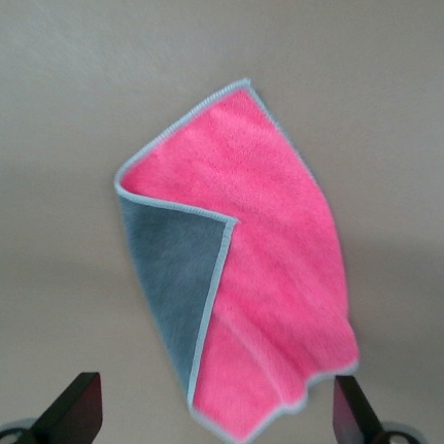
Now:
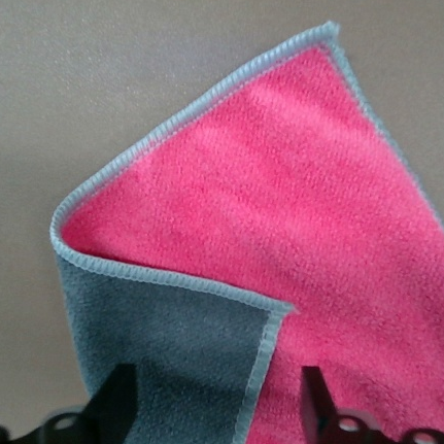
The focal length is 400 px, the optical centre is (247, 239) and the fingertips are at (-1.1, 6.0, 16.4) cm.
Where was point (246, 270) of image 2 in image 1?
[213, 202]
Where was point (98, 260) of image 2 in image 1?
[139, 196]
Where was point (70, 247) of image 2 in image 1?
[126, 190]
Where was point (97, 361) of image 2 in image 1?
[140, 250]
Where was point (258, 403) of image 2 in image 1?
[222, 271]
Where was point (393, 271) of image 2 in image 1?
[288, 200]
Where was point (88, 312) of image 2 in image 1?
[135, 224]
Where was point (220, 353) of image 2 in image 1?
[202, 245]
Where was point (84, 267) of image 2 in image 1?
[133, 200]
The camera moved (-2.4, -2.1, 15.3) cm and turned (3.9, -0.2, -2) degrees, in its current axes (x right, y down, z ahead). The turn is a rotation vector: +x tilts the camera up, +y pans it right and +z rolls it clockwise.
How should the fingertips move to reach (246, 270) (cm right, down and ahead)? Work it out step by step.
Same point in image 1: (213, 202)
Lens distortion: small
Corrected for the turn = (213, 202) rotated by (-3.9, 0.2, 2) degrees = (215, 228)
Shift in y = 228 - 270 = -42 px
Pixels from centre = 228 - 239 = -11 px
Depth = (focal length * move down - pixels from centre * move ahead) / shift = (400 * (-2.1) - (-11) * 15.3) / (-42) = (-840 - (-168.3)) / (-42) = -671.7 / (-42) = 16.0 cm
Right of the camera = (x - centre x) * depth / focal length = (246 - 247) * 16.0 / 400 = 0.0 cm
Down from the camera = (y - centre y) * depth / focal length = (270 - 239) * 16.0 / 400 = 1.2 cm
From the fingertips = (right, down, depth) - fingertips = (0.0, 1.2, 16.0) - (-1.1, 6.0, 16.4) = (1.1, -4.8, -0.4) cm
Between the fingers? no
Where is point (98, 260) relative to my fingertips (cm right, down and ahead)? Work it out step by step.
Same point in image 1: (139, 196)
Lens distortion: small
Corrected for the turn = (139, 196) rotated by (-3.9, 0.2, 2) degrees = (142, 220)
Shift in x = 142 - 98 = 44 px
Pixels from centre = 142 - 247 = -105 px
Depth = (focal length * move right - pixels from centre * move ahead) / shift = (400 * (-2.4) - (-105) * 15.3) / 44 = (-960 - (-1606.5)) / 44 = 646.5 / 44 = 14.7 cm
Right of the camera = (x - centre x) * depth / focal length = (98 - 247) * 14.7 / 400 = -5.5 cm
Down from the camera = (y - centre y) * depth / focal length = (260 - 239) * 14.7 / 400 = 0.8 cm
From the fingertips = (right, down, depth) - fingertips = (-5.5, 0.8, 14.7) - (-1.1, 6.0, 16.4) = (-4.4, -5.2, -1.7) cm
Between the fingers? no
